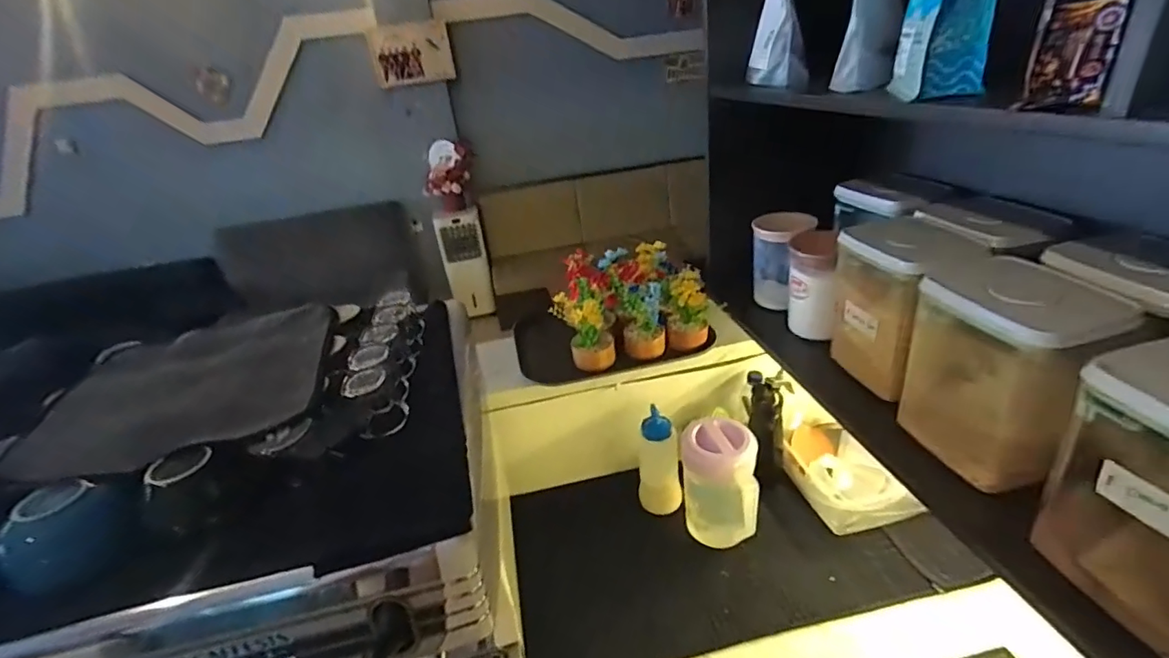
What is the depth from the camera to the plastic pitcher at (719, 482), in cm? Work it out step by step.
Opposite edges: (717, 416), (722, 549)
Real size across the view ≈ 24.6 cm
Apparent size = sqrt((722 - 717)^2 + (549 - 416)^2) = 133 px
Focal length ≈ 510 px
Distance from the camera = focal length * real size / apparent size = 510 * 24.6 / 133 = 94.3 cm
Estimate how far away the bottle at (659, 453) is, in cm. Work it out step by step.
Opposite edges: (654, 404), (654, 515)
Real size across the view ≈ 22.4 cm
Apparent size = 515 - 404 = 111 px
Distance from the camera = focal length * real size / apparent size = 510 * 22.4 / 111 = 102.9 cm
